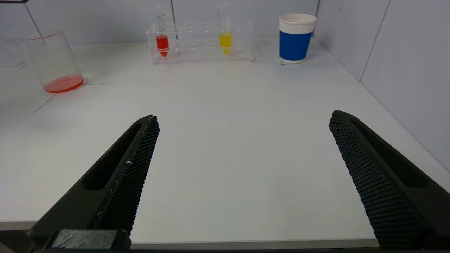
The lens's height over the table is 8.4 in.
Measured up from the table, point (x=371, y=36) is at 3.3 in.
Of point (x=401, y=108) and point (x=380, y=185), point (x=401, y=108) is lower.
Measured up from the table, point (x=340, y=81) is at 0.0 in.
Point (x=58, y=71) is 1.6 in above the table.
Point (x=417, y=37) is 4.4 in above the table.
